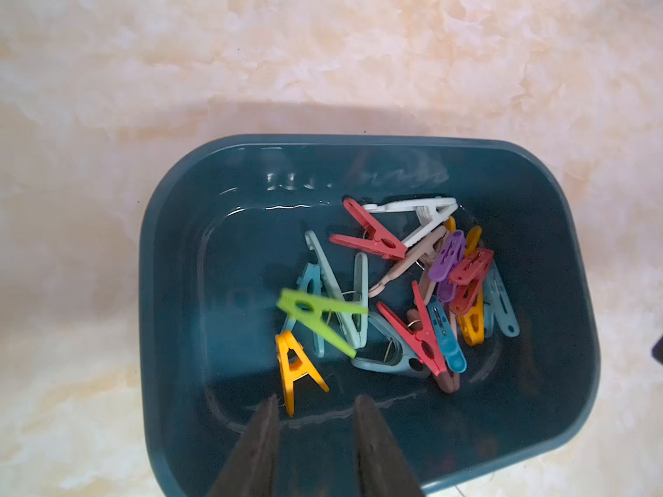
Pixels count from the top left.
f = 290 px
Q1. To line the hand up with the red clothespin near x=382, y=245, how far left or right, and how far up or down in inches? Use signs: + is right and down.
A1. 2.0, 0.0

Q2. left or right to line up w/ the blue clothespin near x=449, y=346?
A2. right

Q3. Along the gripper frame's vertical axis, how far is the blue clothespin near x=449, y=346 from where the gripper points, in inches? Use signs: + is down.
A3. 2.0

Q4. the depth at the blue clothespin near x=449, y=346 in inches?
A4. 7.7

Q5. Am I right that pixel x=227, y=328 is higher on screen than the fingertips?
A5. yes

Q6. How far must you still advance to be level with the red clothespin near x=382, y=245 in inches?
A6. 4.9

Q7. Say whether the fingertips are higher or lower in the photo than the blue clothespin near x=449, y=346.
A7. lower

